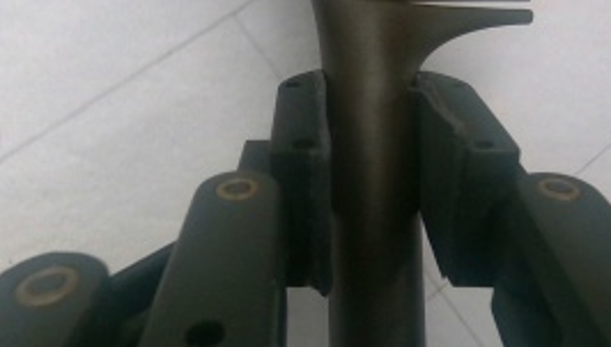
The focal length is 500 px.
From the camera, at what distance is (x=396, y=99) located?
0.094m

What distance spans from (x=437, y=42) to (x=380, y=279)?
0.154 ft

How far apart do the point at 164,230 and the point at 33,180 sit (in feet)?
0.114

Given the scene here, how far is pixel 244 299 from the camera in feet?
0.190

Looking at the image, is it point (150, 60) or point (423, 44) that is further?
point (150, 60)

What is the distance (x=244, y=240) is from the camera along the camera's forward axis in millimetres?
67

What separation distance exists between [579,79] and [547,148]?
0.078ft

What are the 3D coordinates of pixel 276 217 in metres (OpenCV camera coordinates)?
(-0.004, 0.006, 0.072)

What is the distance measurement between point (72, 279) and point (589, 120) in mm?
137

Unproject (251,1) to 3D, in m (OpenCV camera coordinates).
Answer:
(-0.015, -0.048, 0.138)

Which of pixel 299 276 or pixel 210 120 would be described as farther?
pixel 210 120

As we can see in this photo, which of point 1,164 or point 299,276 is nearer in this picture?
point 299,276

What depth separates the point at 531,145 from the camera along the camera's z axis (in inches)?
5.38

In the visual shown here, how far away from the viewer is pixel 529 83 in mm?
139

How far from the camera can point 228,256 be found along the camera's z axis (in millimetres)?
65

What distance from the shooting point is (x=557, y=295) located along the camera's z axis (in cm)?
6.1

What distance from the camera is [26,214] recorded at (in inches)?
5.03

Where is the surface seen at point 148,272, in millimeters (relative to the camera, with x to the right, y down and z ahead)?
(-23, 14, 74)

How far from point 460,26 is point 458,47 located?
0.048 metres

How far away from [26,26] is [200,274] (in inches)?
4.22

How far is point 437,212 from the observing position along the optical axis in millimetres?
89
